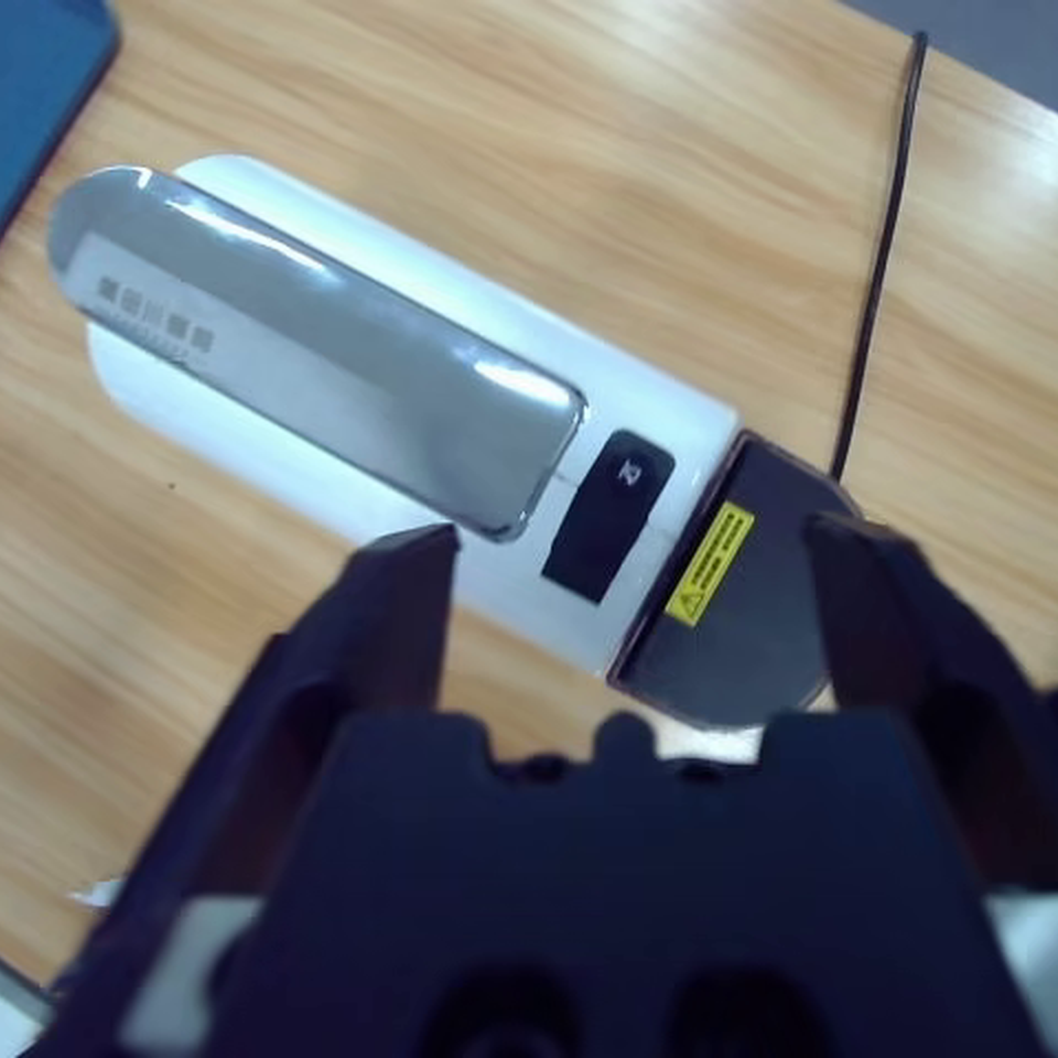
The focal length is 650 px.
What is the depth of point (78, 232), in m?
0.186
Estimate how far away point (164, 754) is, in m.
0.410
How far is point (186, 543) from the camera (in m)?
0.414
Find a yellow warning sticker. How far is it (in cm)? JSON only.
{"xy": [719, 549], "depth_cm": 23.5}
